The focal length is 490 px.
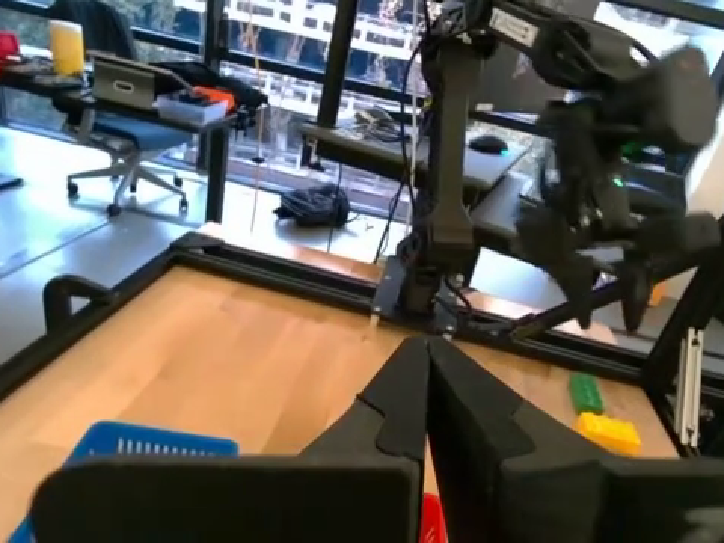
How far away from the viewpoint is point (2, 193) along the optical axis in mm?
2691

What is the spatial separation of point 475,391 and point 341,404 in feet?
1.60

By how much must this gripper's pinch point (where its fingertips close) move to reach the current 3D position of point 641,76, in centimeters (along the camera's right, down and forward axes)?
(22.0, -18.4, 28.9)

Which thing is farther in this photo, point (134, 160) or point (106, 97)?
point (134, 160)

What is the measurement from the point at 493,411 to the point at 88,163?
3.74m

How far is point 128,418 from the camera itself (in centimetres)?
46.8

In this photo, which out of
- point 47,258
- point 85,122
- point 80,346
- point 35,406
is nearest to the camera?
point 35,406

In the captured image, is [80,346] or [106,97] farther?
[106,97]

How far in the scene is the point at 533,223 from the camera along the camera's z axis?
17.84 inches

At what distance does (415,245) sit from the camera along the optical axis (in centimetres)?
67.1

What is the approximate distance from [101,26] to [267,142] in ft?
3.78

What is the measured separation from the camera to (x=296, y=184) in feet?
11.05

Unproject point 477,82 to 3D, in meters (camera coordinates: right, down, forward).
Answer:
(0.152, -0.249, 0.637)

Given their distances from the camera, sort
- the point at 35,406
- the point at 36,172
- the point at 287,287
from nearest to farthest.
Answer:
1. the point at 35,406
2. the point at 287,287
3. the point at 36,172

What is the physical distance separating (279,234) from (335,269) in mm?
2028

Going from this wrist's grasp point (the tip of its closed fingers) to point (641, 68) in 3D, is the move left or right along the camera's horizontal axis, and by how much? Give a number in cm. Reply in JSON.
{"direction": "right", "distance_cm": 22.3}

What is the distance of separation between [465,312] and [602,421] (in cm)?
24.9

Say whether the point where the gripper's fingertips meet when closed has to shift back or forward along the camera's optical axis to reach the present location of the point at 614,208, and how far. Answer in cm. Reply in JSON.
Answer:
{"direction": "forward", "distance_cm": 31.1}

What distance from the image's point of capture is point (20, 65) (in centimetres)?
195.9

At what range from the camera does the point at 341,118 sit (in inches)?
48.35

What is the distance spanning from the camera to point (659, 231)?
15.99 inches

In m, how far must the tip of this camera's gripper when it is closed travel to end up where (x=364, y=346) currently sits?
0.55

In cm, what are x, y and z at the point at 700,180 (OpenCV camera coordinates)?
(195.8, -52.8, 272.7)

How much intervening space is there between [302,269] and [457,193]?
274 millimetres

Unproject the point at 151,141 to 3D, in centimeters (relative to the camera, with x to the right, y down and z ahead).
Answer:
(-116.5, -72.4, 274.9)

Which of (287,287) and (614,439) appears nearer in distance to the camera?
(614,439)

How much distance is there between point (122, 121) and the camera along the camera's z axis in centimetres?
271.3
